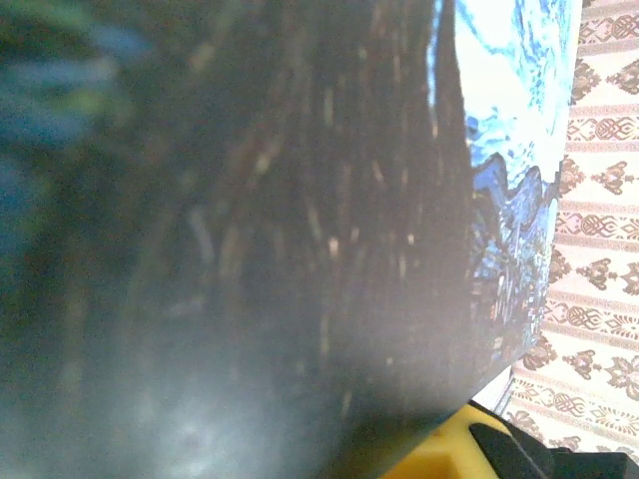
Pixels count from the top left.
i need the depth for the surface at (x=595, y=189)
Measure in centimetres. Around 57.1 centimetres.
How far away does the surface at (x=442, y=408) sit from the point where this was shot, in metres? Approximately 0.071 metres.
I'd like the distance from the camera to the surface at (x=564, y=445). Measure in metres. I'd say 0.608 metres.
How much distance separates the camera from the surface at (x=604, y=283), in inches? About 22.4 inches from the camera.
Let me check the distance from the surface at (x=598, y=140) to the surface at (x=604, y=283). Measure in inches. The distance is about 8.4 inches.
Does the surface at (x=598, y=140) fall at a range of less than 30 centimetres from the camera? No
